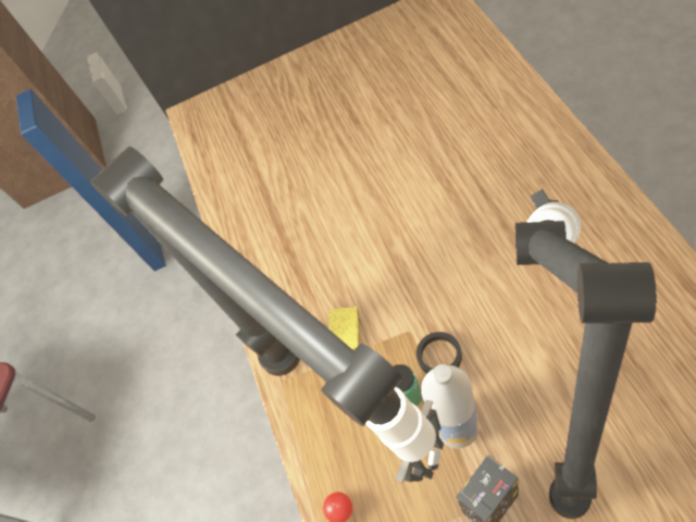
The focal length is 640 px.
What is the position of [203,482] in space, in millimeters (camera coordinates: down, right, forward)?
(713, -464, 2075)

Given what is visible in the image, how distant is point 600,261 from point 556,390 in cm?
74.1

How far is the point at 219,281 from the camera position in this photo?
90.7cm

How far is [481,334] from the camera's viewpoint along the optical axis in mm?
1415

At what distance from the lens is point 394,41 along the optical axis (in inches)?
76.89

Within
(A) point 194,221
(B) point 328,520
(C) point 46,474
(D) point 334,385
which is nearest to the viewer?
(D) point 334,385

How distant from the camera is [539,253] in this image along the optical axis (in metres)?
0.776

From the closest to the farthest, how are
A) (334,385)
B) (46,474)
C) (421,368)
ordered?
1. (334,385)
2. (421,368)
3. (46,474)

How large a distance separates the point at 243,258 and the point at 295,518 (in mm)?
1299

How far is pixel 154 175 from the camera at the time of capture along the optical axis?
3.248 feet

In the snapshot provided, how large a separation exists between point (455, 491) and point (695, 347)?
56.4cm

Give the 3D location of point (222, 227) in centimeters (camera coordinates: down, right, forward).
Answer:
(-8.9, -33.9, 173.5)

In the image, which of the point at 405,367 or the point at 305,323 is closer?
the point at 305,323

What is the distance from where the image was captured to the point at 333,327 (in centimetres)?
147.6

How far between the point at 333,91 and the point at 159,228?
108.2 cm

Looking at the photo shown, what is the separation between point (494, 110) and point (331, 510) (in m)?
1.096

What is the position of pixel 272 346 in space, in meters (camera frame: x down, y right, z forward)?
(0.184, -0.163, 1.389)

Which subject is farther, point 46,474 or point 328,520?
point 46,474

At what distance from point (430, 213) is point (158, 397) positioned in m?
1.250

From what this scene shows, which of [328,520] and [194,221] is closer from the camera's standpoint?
[194,221]

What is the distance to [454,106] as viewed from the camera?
69.64 inches

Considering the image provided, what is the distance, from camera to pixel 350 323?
1472 mm

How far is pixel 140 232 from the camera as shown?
7.945 feet
